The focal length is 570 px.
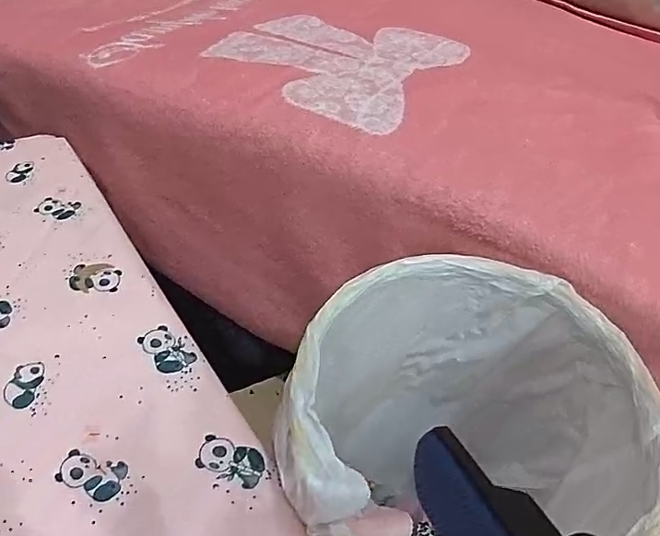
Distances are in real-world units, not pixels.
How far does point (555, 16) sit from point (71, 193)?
761mm

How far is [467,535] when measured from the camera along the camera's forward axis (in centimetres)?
9.4

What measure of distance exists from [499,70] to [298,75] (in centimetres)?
23.7

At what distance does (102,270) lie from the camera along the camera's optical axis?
353mm

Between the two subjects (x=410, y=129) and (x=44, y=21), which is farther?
(x=44, y=21)

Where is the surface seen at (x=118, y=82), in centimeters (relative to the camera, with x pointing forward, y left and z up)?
(48.7, 19.2, 17.7)

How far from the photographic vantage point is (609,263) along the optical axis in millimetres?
377

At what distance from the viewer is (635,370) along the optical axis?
13.18 inches

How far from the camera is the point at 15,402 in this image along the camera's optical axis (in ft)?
0.881

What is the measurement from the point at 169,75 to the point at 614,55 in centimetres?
60.5

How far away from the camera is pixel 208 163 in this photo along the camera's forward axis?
1.579ft

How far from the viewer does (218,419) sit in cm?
28.6

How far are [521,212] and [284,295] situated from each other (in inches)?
8.84

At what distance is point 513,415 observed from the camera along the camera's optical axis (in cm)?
43.5

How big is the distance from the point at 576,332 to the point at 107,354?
31.0cm

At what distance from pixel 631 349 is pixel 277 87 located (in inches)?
13.71

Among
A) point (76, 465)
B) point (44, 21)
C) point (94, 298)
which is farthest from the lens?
point (44, 21)

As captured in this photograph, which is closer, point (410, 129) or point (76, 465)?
point (76, 465)

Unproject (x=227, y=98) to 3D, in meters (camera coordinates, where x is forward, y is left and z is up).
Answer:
(0.462, 0.083, 0.145)

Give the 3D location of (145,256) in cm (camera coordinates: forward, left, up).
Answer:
(59.7, 20.1, 1.3)

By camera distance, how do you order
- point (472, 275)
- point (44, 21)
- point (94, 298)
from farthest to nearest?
1. point (44, 21)
2. point (472, 275)
3. point (94, 298)

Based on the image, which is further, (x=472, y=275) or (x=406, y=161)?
(x=406, y=161)

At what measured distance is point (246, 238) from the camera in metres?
0.504
